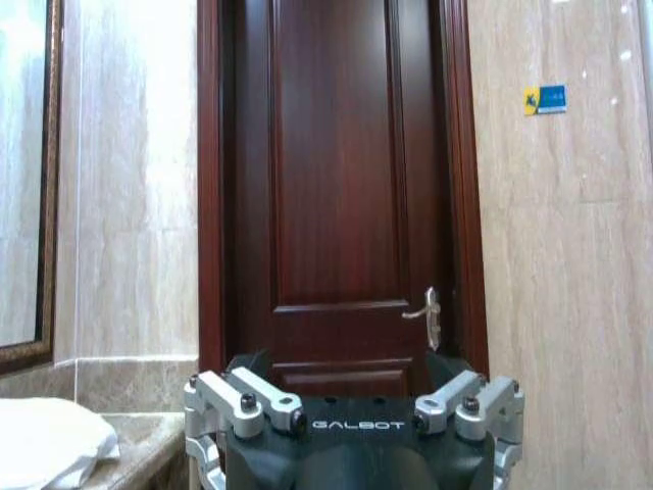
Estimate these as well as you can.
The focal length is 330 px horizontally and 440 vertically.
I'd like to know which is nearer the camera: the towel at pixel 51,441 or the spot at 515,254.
the towel at pixel 51,441
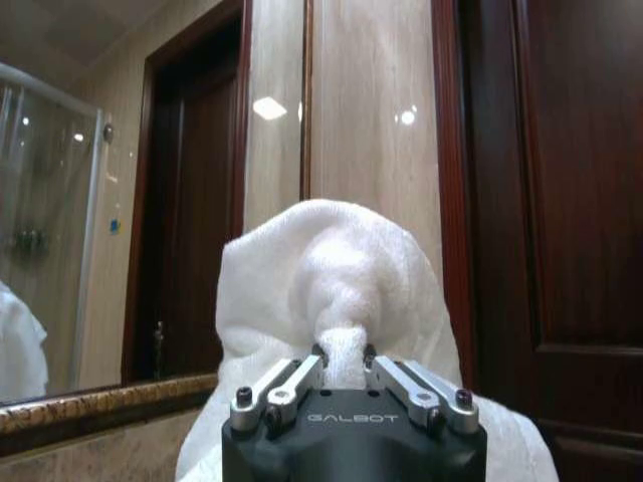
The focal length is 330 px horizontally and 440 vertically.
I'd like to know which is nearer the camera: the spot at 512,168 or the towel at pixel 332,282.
the towel at pixel 332,282
